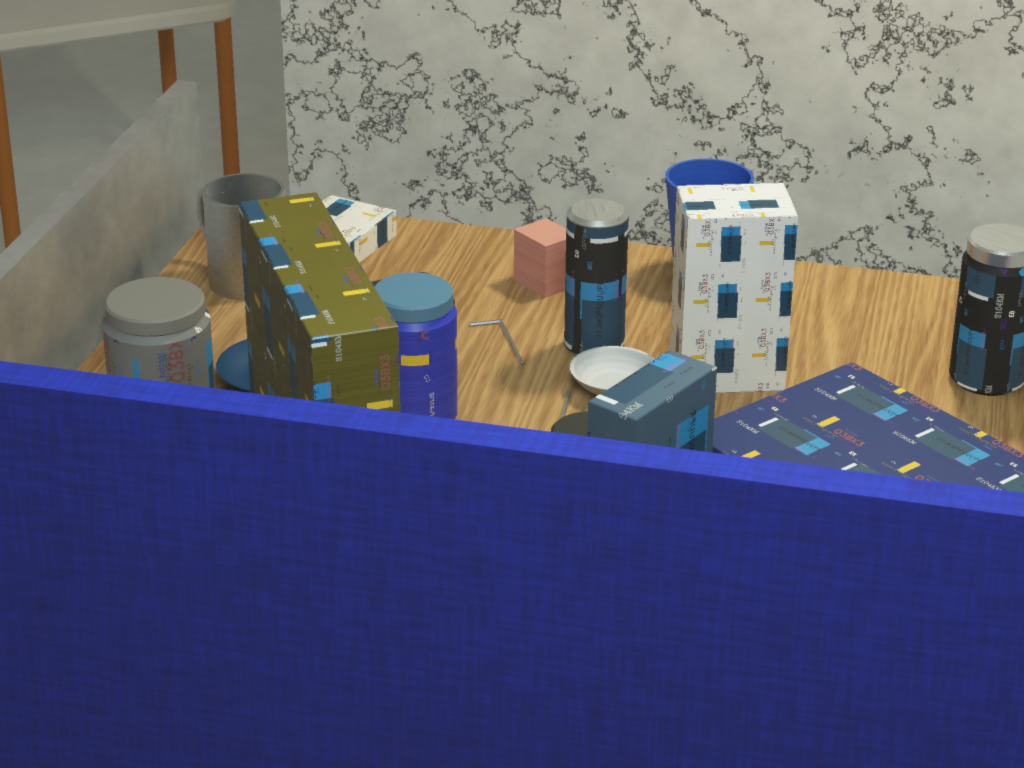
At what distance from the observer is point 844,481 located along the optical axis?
0.994m

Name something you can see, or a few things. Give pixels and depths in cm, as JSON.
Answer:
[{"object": "hex key", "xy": [506, 333], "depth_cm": 196.2}, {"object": "box", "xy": [734, 282], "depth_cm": 182.6}]

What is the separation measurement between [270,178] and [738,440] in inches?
22.83

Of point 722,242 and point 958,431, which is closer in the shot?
point 958,431

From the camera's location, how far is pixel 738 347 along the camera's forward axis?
1.857 meters

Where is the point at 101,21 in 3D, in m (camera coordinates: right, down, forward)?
(-0.655, -0.579, 3.532)

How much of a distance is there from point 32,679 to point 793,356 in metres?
0.939

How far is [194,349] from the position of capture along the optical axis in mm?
1790

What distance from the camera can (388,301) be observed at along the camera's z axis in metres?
1.760

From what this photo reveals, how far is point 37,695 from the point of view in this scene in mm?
1162

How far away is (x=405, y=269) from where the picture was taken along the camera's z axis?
207.9cm

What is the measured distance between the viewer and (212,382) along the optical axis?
183.0 centimetres

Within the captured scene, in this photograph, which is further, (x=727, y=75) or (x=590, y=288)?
(x=727, y=75)

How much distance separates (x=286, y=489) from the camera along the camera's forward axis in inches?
41.69

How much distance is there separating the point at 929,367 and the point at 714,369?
45.5 cm

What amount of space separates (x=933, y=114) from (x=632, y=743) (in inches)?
50.69

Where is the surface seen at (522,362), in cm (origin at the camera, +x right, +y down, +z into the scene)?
(0.9, -1.9, 191.6)
